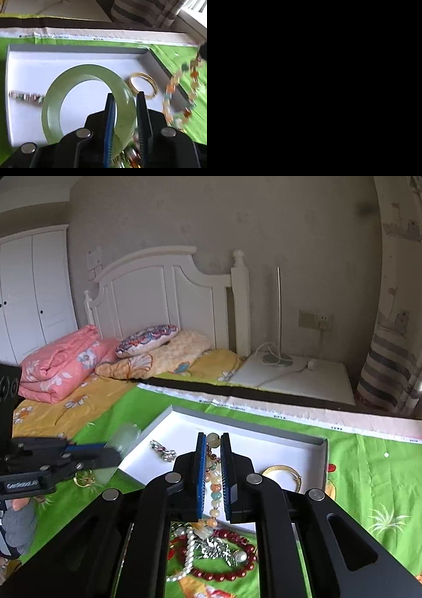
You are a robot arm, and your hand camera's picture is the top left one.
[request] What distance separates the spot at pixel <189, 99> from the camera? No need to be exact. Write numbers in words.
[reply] Thirty-one centimetres
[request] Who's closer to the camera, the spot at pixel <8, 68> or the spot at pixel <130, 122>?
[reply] The spot at pixel <130, 122>
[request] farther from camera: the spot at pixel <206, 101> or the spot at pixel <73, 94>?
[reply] The spot at pixel <206, 101>
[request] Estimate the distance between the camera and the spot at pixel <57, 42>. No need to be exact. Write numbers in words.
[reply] Thirty-six centimetres
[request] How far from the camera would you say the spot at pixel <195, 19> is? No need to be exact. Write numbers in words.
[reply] Sixty-three centimetres
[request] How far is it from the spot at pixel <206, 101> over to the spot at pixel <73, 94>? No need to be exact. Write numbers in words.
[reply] Twenty-nine centimetres
